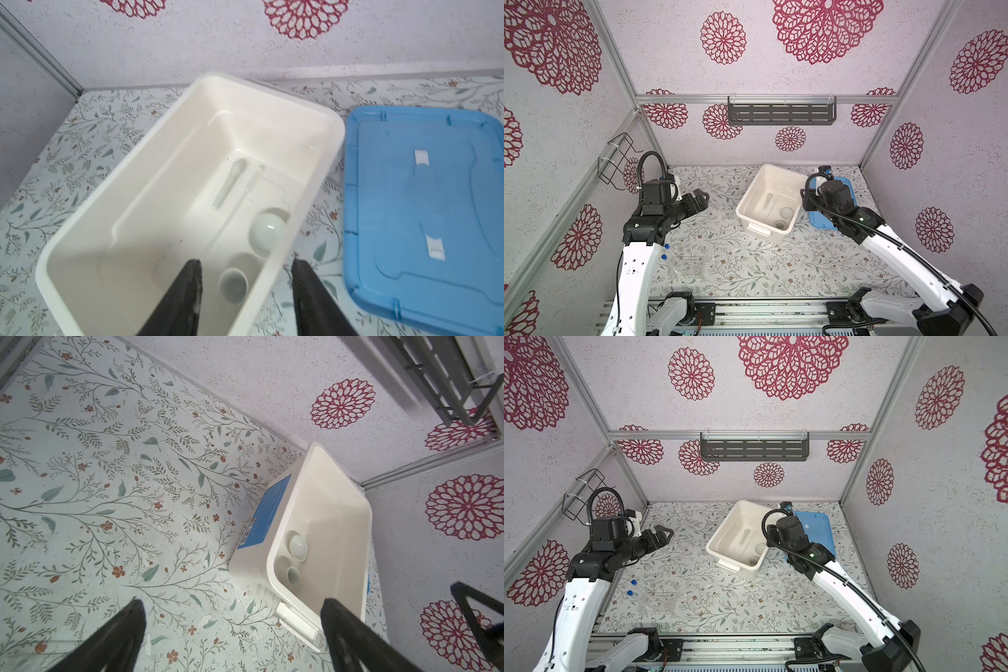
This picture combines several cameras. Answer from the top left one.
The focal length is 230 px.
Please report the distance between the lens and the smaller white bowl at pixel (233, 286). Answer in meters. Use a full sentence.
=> Relative to the camera, the smaller white bowl at pixel (233, 286) sits at a depth of 0.323 meters.
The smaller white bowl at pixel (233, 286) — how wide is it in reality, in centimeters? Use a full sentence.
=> For the smaller white bowl at pixel (233, 286), the width is 4.3 centimeters.
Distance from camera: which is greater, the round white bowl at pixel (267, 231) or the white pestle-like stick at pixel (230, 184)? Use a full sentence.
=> Checking the round white bowl at pixel (267, 231) against the white pestle-like stick at pixel (230, 184), the farther from the camera turns out to be the white pestle-like stick.
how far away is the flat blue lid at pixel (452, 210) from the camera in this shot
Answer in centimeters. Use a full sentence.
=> The depth of the flat blue lid at pixel (452, 210) is 34.1 centimeters.
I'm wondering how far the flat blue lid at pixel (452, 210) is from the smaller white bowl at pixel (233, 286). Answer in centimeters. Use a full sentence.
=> Measured point to point, the smaller white bowl at pixel (233, 286) and the flat blue lid at pixel (452, 210) are 34.2 centimeters apart.
